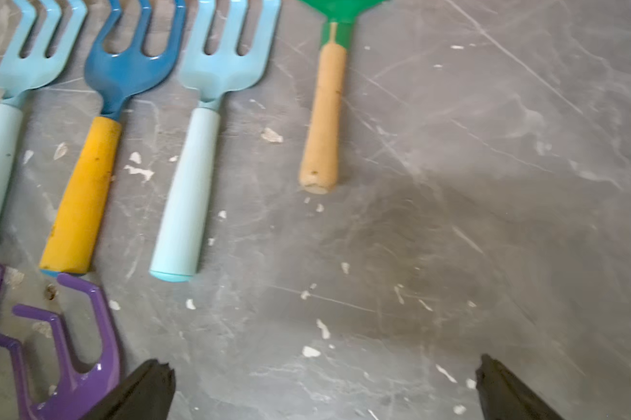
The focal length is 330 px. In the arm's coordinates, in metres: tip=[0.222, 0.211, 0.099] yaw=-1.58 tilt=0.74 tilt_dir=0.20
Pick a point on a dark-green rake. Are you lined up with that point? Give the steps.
Dark-green rake: pixel (334, 50)
Going straight down, the gripper lands at: (345, 331)
Offset right in the image ≈ 0.000 m
Offset up in the image ≈ 0.160 m
Image right, in the arm's axes = (cos(yaw), sin(yaw)) = (cos(-1.58), sin(-1.58)) = (-0.009, -1.000)
Image up, in the arm's axes = (-sin(yaw), cos(yaw)) = (1.000, -0.009)
Move = offset right * image right + offset up * image up = 0.000 * (-0.009, -1.000) + 0.160 * (1.000, -0.009) = (0.160, -0.001) m
Target = tip + move = (0.222, 0.211) + (0.160, -0.001) = (0.382, 0.210) m
Distance to move = sqrt(0.160^2 + (-0.001)^2) = 0.160 m
Lined up (within 0.02 m)? 0.160 >= 0.02, so no
